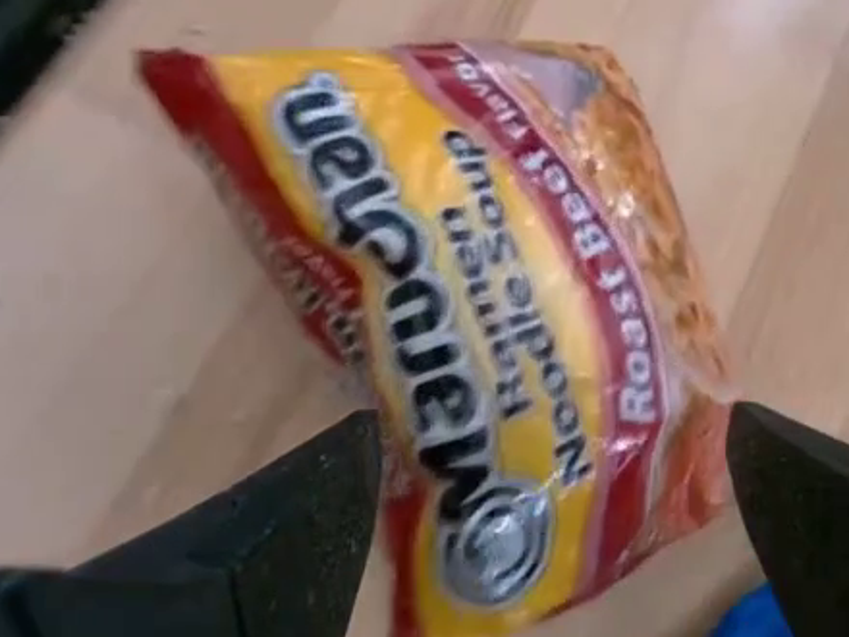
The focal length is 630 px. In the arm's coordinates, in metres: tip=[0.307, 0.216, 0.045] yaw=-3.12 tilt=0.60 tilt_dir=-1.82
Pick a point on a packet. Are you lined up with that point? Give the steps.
Packet: pixel (494, 340)
Where the gripper would land, going straight down: (548, 446)
Offset right in the picture ≈ -0.011 m
Offset up in the picture ≈ 0.017 m
Picture right, in the arm's axes = (cos(yaw), sin(yaw)) = (cos(-3.12), sin(-3.12)) = (-1.000, -0.022)
Picture up, in the arm's axes = (-sin(yaw), cos(yaw)) = (0.022, -1.000)
Move = offset right * picture right + offset up * picture up = -0.011 * (-1.000, -0.022) + 0.017 * (0.022, -1.000) = (0.011, -0.017) m
Target = tip + move = (0.307, 0.216) + (0.011, -0.017) = (0.318, 0.199) m
Distance to move = sqrt(0.011^2 + (-0.017)^2) = 0.02025 m
Lined up (within 0.02 m)? 0.02025 >= 0.02, so no
